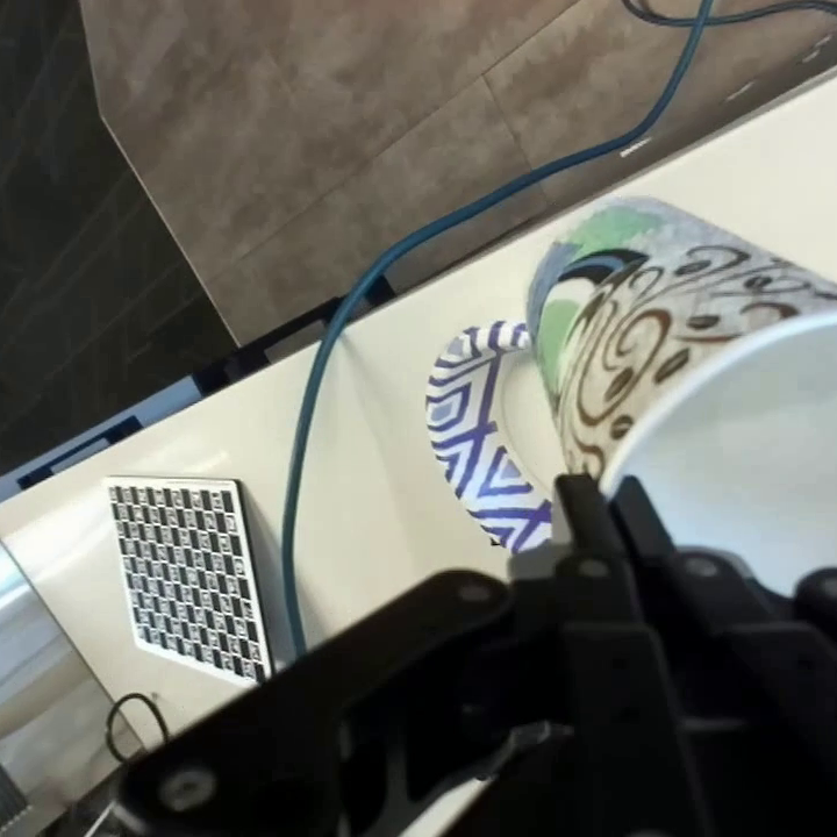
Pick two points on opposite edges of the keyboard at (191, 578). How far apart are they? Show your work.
Physical span: about 20.9 cm
Endpoints: (169, 478), (212, 672)
Span in the image = sqrt((212 - 169)^2 + (672 - 478)^2) = 199 px
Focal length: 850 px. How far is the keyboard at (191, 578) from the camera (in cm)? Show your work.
Depth = focal length * physical span / span in the image = 850 * 20.9 / 199 = 89.3 cm
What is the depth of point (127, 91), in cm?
224.8
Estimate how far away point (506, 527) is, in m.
0.487
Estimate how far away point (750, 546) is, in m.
0.208
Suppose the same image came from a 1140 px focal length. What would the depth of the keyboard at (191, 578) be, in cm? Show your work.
Depth = focal length * physical span / span in the image = 1140 * 20.9 / 199 = 119.7 cm
